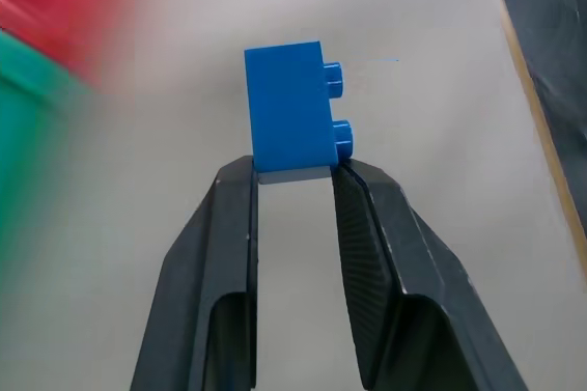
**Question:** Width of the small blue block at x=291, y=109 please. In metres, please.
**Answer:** About 0.019m

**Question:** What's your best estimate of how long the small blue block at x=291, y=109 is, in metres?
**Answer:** About 0.032m

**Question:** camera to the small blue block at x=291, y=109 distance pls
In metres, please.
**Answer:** About 0.094m

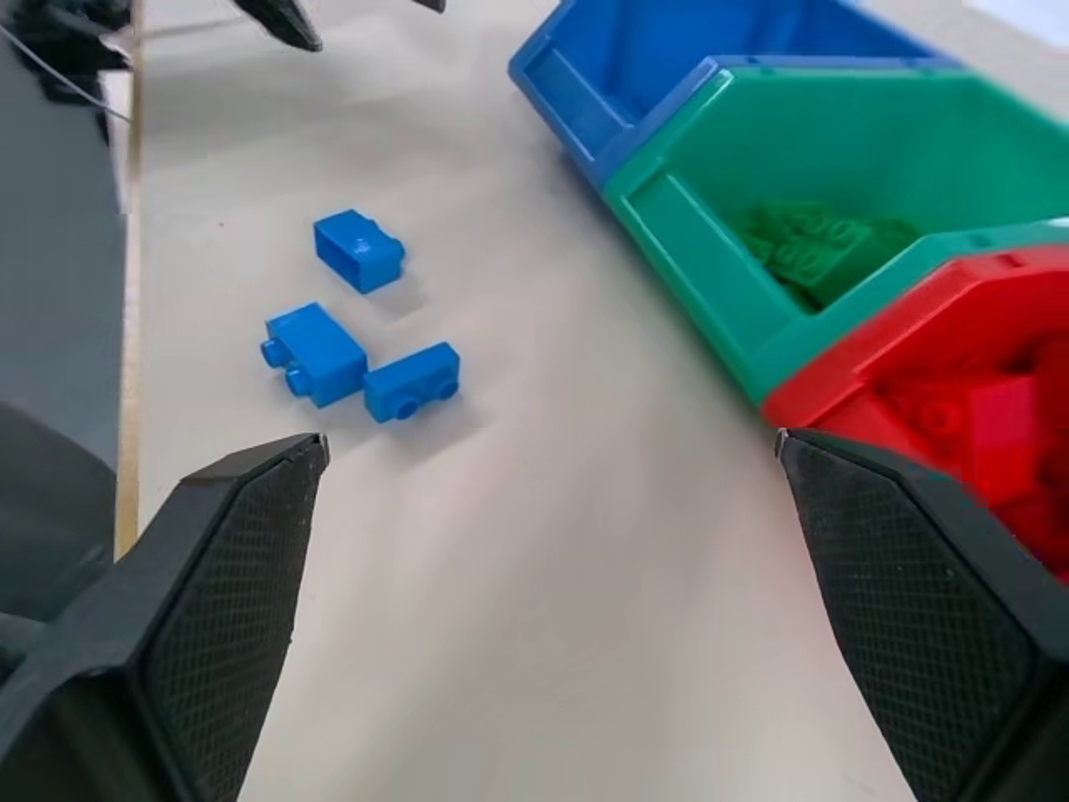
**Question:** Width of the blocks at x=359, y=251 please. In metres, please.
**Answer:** About 0.026m

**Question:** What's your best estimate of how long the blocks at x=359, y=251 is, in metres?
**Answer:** About 0.036m

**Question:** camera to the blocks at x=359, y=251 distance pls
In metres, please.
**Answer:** About 0.250m

